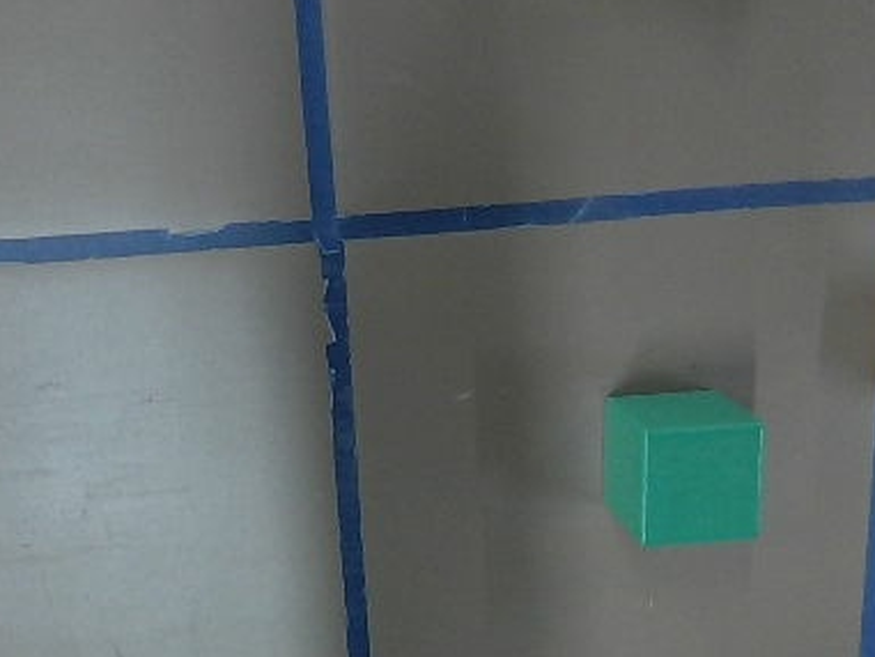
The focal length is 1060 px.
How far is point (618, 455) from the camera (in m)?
0.440
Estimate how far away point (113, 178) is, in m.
0.413
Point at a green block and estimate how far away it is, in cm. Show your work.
Pixel: (680, 451)
Opposite edges: (605, 468), (761, 468)
Size in the image = 761 - 605 = 156 px
Physical size ≈ 6.2 cm
Depth = focal length * physical size / size in the image = 1060 * 6.2 / 156 = 42.1 cm
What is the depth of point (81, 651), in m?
0.467
